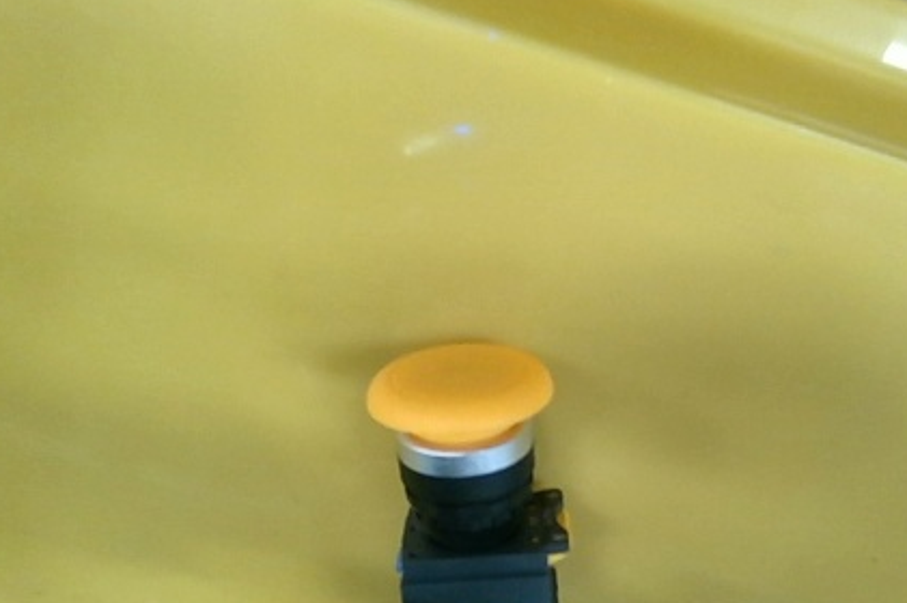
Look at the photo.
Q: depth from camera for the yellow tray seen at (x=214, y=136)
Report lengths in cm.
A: 17.5 cm
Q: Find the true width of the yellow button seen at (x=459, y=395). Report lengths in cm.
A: 3.8 cm
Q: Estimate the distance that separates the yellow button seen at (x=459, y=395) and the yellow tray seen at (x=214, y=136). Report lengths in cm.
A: 7.6 cm
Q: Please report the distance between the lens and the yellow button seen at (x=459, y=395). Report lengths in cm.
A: 16.9 cm
